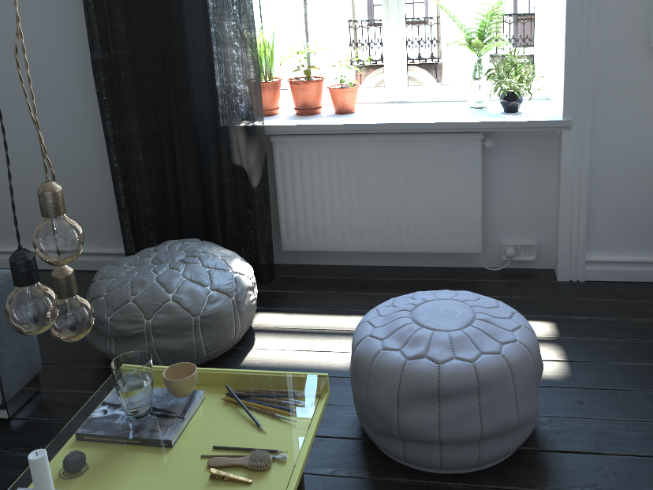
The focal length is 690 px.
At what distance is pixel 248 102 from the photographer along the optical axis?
10.1 feet

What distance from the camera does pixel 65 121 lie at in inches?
137

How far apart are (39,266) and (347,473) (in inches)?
93.3

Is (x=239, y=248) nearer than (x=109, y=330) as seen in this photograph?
No

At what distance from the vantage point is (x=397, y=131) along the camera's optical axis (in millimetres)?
3127

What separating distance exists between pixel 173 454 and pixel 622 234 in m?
9.51

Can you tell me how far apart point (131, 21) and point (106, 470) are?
31.6ft

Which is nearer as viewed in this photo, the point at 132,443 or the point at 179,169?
the point at 179,169

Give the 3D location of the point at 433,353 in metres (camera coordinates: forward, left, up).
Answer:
(2.03, -0.31, -0.31)

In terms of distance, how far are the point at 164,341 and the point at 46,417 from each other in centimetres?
46

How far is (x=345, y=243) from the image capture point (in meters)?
3.44

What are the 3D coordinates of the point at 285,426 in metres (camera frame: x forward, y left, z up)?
(11.05, 0.63, -2.76)

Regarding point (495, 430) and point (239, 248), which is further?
point (239, 248)

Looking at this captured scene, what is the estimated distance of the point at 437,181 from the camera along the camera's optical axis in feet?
10.6

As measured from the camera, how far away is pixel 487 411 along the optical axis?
1.99 metres

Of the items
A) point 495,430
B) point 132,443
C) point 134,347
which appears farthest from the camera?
point 132,443

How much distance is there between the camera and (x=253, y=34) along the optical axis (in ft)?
9.90

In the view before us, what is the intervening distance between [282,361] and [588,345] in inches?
46.7

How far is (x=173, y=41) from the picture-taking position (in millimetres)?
3076

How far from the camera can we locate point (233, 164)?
10.7 feet

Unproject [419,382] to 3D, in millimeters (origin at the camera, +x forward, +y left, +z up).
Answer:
(1988, -261, -382)

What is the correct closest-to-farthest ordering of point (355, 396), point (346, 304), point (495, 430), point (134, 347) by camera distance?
point (495, 430)
point (355, 396)
point (134, 347)
point (346, 304)

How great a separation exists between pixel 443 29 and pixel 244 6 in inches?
41.6
